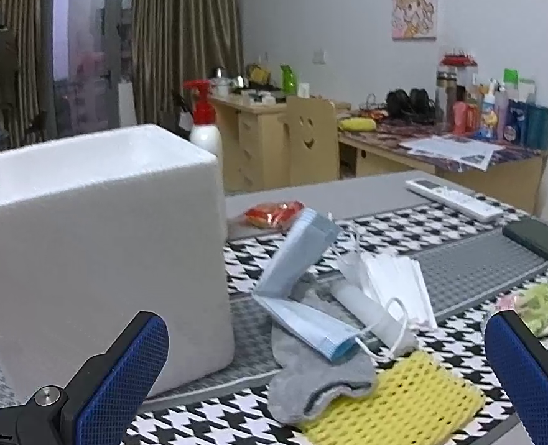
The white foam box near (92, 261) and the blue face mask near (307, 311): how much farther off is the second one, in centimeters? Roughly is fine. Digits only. 11
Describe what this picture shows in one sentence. A gripper with blue pads reaches over a table with a houndstooth-patterned cover, holding a white foam box, a face mask, some cloths and a remote control, with a cluttered desk and a chair in the background.
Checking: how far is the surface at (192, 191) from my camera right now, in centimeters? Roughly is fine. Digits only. 22
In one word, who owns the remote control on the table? Unknown
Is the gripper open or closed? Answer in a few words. It is open.
